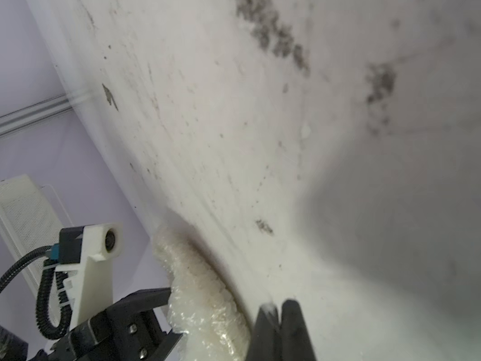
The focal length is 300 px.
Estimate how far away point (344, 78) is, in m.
0.063
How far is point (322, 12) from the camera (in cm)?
6.0
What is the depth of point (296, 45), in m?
0.070
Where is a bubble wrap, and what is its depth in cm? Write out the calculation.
Location: (205, 316)
Endpoints: (169, 324), (236, 306)
Apparent size = √((236 - 169)² + (324 - 306)²) = 69 px
Real size ≈ 5.5 cm
Distance = focal length × real size / apparent size = 300 × 5.5 / 69 = 23.9 cm
